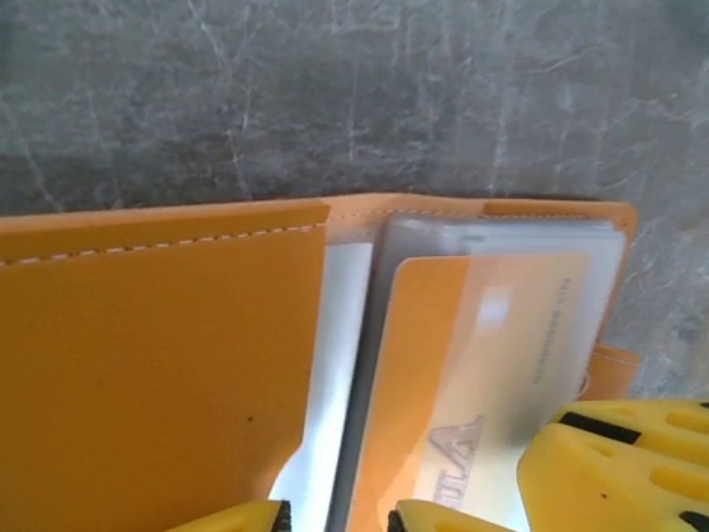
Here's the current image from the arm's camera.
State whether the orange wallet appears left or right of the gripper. left
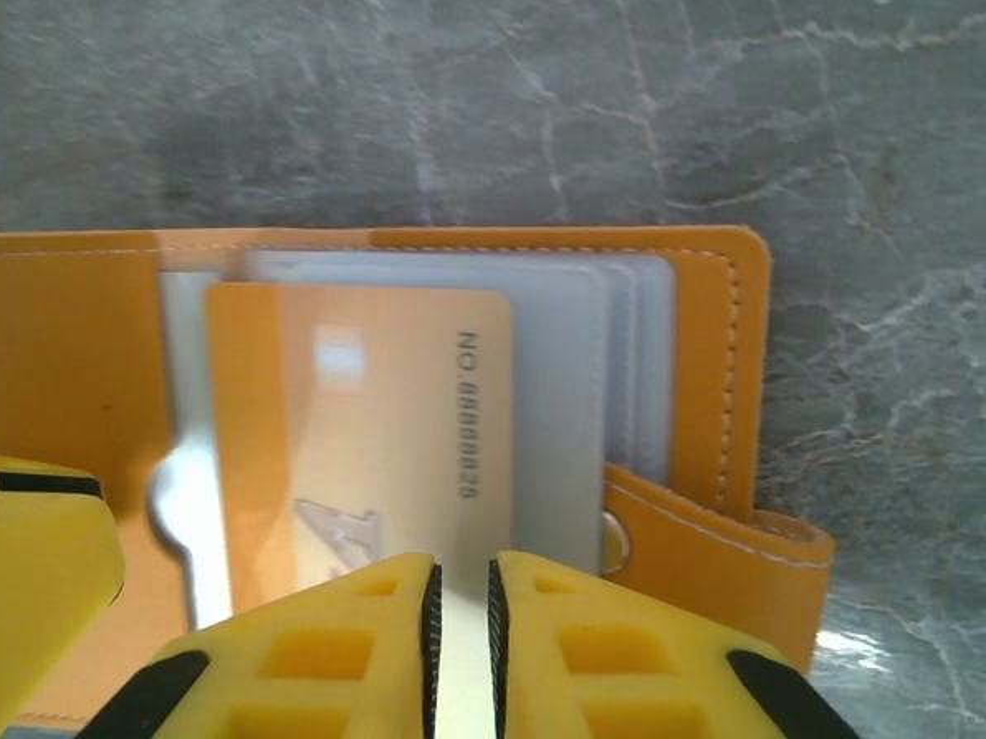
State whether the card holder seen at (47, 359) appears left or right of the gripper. left
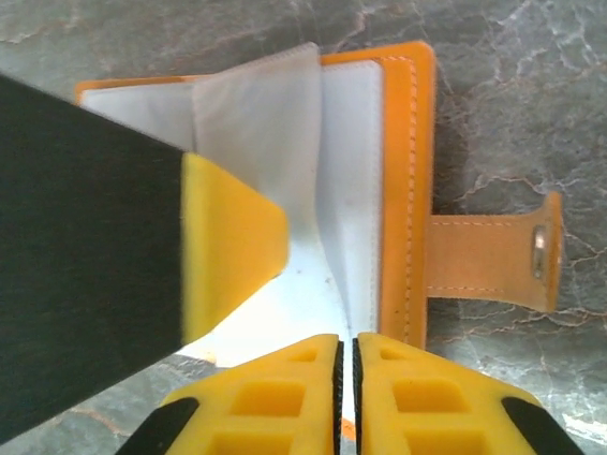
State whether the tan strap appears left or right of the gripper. right
